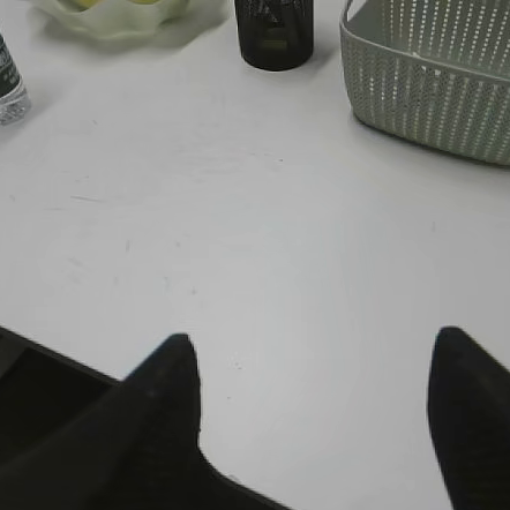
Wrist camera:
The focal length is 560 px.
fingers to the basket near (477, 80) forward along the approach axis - 335 mm
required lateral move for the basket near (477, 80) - right
